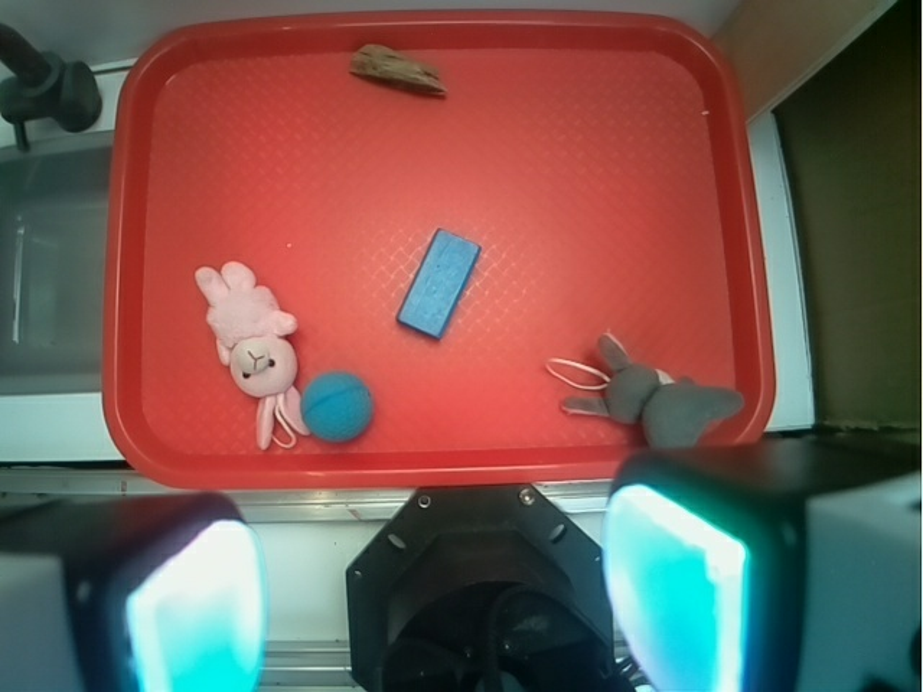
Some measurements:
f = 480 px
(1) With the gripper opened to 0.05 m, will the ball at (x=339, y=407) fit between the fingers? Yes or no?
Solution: yes
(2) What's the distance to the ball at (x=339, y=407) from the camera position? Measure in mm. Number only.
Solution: 250
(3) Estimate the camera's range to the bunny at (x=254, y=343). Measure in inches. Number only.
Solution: 10.2
